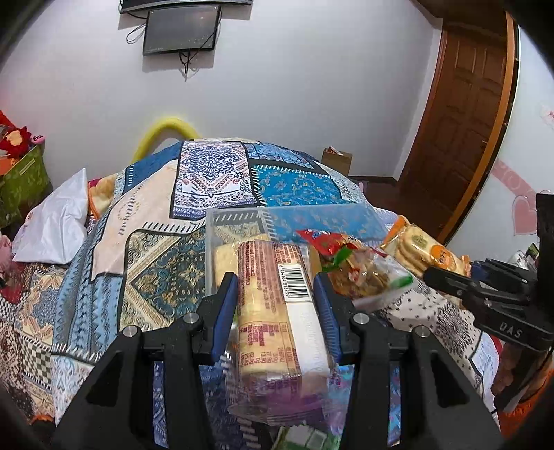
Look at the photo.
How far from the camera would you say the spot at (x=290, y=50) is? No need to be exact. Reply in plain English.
The depth is 38 inches.

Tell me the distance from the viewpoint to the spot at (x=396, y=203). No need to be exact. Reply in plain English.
Estimated at 73 inches.

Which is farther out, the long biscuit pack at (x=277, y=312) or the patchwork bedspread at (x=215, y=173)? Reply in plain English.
the patchwork bedspread

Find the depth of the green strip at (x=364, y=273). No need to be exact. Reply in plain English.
9 inches.

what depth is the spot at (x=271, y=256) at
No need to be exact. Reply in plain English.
Maybe 5 inches.

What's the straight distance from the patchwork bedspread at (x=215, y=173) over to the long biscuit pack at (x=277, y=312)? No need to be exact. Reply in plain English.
They're about 16 inches apart.

